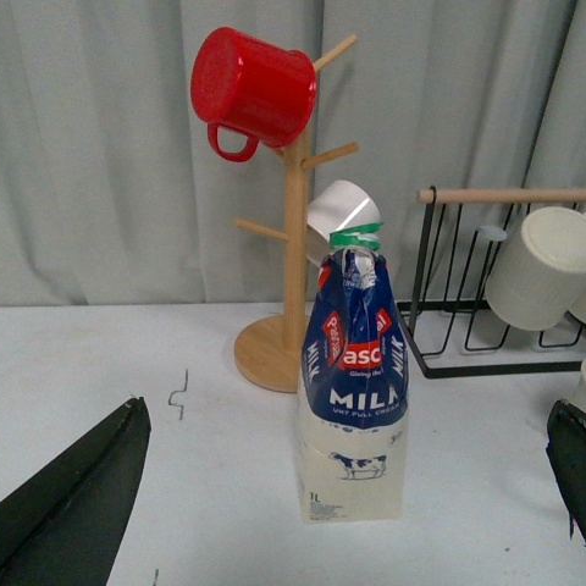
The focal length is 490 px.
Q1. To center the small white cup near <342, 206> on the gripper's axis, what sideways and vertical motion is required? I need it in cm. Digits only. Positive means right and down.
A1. 3.6, 8.6

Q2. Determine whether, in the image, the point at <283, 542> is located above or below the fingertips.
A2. below

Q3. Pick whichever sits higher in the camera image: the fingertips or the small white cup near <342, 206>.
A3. the small white cup near <342, 206>

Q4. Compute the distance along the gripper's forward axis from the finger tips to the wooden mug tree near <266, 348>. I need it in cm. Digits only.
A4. 34.6

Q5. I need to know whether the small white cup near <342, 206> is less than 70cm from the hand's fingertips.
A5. yes

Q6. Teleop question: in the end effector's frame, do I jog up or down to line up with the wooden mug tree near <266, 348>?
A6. down

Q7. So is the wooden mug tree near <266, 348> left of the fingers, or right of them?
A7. left

